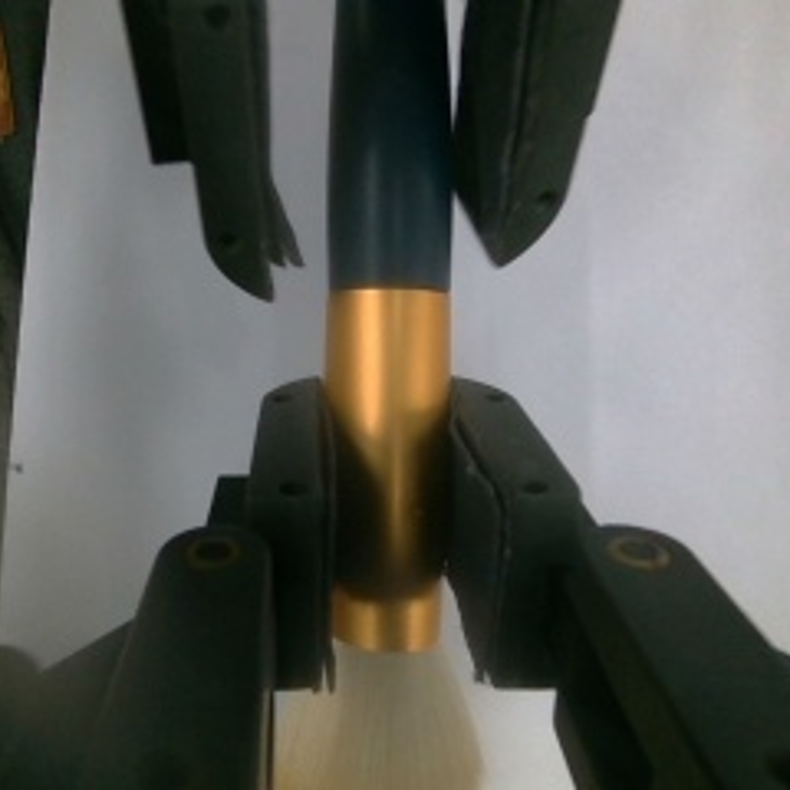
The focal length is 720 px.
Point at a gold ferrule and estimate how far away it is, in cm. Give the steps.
Pixel: (390, 324)
Endpoints: (388, 291), (388, 650)
Span in pixels = 650 − 291 = 359 px
Physical span ≈ 4.0 cm
Depth = focal length × physical span ÷ span in pixels = 720 × 4.0 ÷ 359 = 8.0 cm
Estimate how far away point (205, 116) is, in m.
0.080
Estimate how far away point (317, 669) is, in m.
0.069
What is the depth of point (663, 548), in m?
0.063
